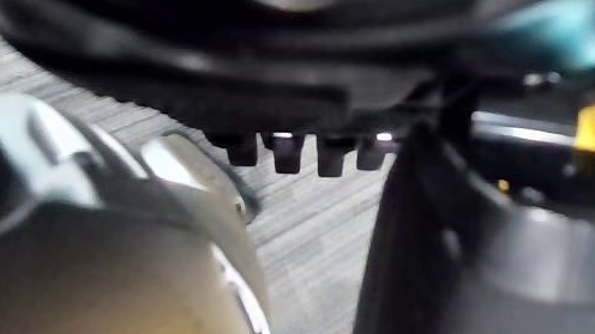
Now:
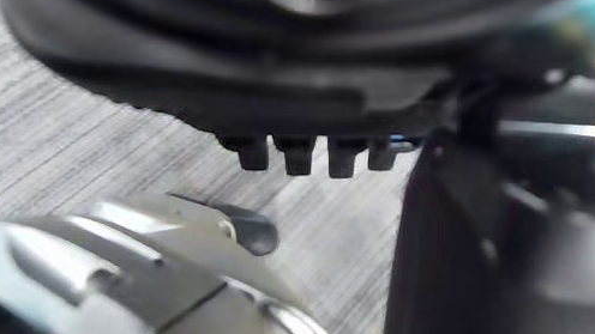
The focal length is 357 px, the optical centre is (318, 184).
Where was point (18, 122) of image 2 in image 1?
[50, 98]
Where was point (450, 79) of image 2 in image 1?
on the gripper
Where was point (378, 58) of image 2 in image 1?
on the gripper
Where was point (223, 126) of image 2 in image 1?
on the gripper
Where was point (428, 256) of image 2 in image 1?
on the gripper
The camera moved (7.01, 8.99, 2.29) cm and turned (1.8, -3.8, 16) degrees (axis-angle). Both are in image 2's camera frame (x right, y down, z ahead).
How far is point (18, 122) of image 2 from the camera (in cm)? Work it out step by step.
Same point in image 1: (50, 98)
Lens distortion: small
Without the rotation = (50, 98) rotated by (-1.8, 3.8, -16) degrees = (75, 183)
Parallax in y = 183 − 122 = 61 px
Pixels from centre = 183 − 184 = -1 px
Depth = (focal length × move down − pixels from centre × move ahead) ÷ parallax = (357 × 8.99 − (-1) × 2.29) ÷ 61 = (3209.43 − (-2.29)) ÷ 61 = 3211.72 ÷ 61 = 52.7 cm
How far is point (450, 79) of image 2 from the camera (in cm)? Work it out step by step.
Same point in image 1: it moves with the camera, so can't triangulate
Estimated depth ≈ 5.1 cm
